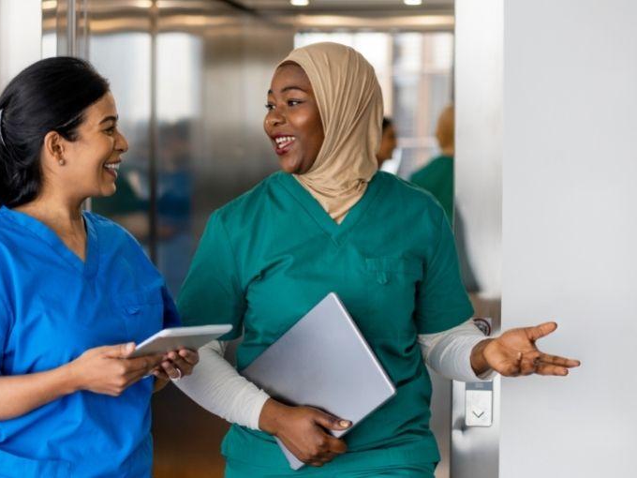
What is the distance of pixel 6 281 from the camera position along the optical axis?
5.19 ft

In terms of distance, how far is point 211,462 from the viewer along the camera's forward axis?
12.2 feet

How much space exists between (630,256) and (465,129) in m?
0.44

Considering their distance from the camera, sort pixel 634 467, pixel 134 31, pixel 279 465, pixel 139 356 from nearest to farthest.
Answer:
pixel 139 356, pixel 279 465, pixel 634 467, pixel 134 31

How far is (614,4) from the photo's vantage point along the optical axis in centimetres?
224

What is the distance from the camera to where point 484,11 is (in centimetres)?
230

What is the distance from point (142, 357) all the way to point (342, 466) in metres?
0.51

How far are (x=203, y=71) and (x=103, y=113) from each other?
1982 millimetres

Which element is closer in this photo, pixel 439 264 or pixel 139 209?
pixel 439 264

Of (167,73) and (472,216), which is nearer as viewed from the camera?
(472,216)

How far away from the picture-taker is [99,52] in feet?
9.44

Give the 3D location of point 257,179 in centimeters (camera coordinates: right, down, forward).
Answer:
(-23, -22, 391)

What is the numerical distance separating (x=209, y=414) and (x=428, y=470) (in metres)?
1.82

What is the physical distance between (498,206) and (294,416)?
71cm

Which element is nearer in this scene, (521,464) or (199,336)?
(199,336)

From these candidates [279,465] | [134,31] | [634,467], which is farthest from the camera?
[134,31]

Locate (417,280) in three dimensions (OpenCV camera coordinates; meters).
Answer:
(0.19, 0.08, 2.00)

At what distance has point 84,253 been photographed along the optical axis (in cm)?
172

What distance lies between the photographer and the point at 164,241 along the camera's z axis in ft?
11.5

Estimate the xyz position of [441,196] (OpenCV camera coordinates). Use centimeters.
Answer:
(44, -15, 381)

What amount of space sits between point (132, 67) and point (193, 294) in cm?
140

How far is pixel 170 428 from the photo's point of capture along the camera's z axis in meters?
3.60

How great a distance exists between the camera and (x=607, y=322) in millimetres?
2266
